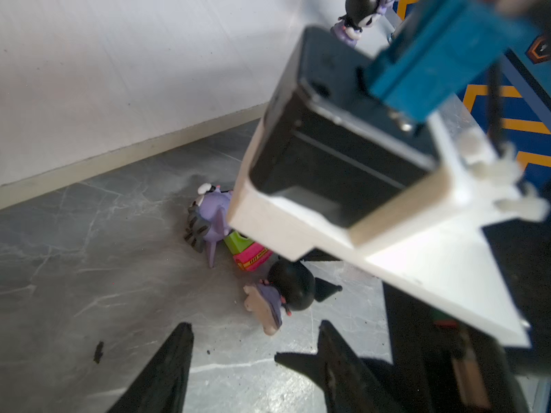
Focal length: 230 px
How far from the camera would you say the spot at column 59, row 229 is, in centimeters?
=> roughly 13.8 cm
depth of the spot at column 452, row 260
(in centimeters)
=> roughly 8.0 cm
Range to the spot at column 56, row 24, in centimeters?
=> roughly 11.3 cm
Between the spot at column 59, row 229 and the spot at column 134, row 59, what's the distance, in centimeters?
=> roughly 11.1 cm
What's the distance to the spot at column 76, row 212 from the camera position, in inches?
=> roughly 5.7 in
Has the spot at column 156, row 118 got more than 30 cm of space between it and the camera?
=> no
